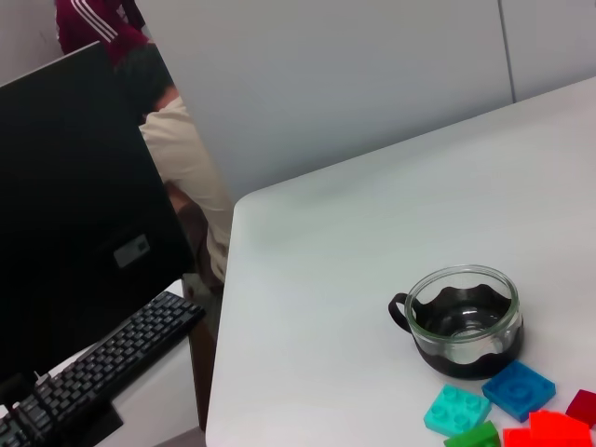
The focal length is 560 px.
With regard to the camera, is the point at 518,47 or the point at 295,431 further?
the point at 518,47

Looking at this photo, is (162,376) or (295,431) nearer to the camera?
(295,431)

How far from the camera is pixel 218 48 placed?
666 millimetres

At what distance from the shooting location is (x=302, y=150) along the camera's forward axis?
2.429 ft

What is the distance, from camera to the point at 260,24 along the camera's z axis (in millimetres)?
651

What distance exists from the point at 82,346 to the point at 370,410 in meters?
0.525

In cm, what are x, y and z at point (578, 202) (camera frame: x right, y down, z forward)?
(23.9, -2.1, 49.6)

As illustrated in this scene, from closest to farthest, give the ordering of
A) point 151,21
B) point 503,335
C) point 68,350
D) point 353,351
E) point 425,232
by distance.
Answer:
1. point 503,335
2. point 353,351
3. point 425,232
4. point 151,21
5. point 68,350

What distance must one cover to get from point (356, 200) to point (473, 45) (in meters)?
0.234

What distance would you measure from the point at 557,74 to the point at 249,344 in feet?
1.626

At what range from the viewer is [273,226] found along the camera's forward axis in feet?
2.135

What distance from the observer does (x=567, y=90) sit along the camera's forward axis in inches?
26.43

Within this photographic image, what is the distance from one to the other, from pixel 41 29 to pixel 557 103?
185.6cm

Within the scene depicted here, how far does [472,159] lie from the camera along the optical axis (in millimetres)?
617

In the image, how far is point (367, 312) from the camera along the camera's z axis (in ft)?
1.561

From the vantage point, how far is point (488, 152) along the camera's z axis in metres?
0.619

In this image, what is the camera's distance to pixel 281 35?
0.658 metres

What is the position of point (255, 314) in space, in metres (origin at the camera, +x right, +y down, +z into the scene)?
(-0.045, 0.082, 0.528)

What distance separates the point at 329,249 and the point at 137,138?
312 millimetres

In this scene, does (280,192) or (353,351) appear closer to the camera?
(353,351)

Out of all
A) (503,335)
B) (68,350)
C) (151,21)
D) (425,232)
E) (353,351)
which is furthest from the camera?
(68,350)

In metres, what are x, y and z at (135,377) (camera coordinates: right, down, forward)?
(-0.243, 0.218, 0.822)

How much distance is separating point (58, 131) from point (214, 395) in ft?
1.233
